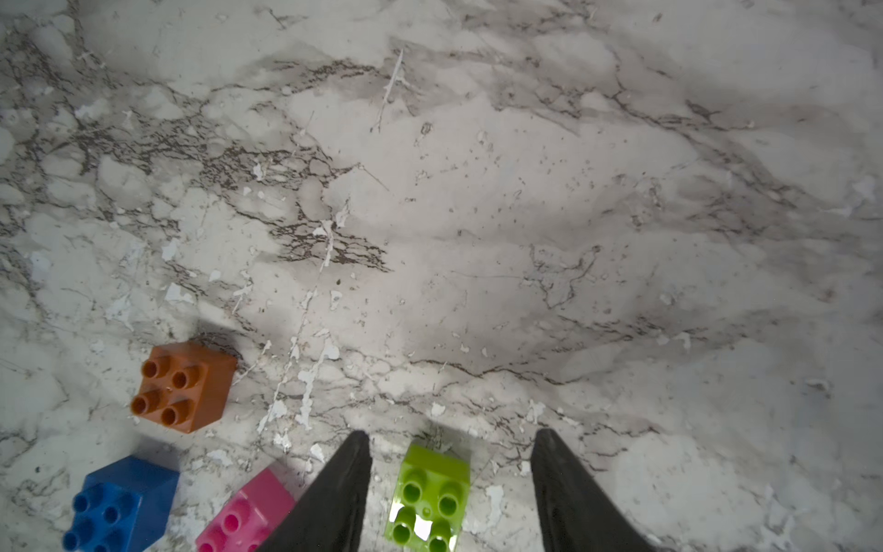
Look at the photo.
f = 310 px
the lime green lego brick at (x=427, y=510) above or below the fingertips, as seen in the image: below
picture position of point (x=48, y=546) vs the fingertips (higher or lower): lower
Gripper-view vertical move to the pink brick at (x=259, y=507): down
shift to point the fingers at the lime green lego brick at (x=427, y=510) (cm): left by 0.7, down by 5.3
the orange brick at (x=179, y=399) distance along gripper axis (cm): 4.3
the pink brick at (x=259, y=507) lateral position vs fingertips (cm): left by 8.5
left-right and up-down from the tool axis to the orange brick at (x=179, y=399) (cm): left by 12.7, down by 2.7
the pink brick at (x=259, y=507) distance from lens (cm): 14.1
